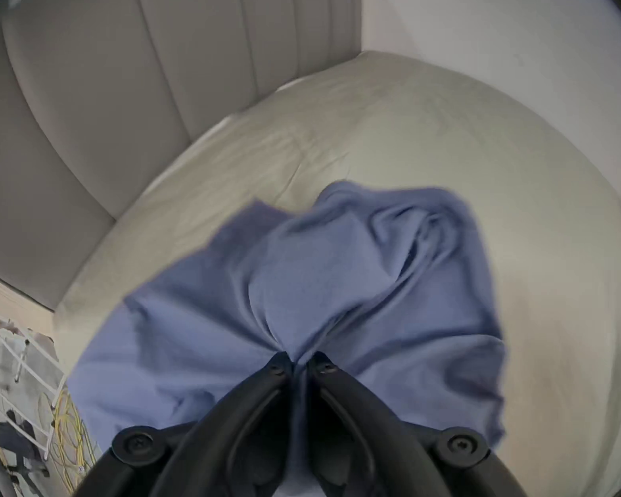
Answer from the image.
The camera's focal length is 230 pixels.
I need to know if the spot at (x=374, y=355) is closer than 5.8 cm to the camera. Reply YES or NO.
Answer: NO
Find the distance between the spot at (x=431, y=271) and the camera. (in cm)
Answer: Somewhere near 15.3 cm.
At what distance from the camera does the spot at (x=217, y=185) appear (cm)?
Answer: Somewhere near 22.4 cm.
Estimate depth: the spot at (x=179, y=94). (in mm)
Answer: It's about 225 mm away.
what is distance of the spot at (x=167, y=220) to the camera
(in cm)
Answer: The depth is 20.7 cm.
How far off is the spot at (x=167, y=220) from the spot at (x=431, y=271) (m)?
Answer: The distance is about 0.253 m.
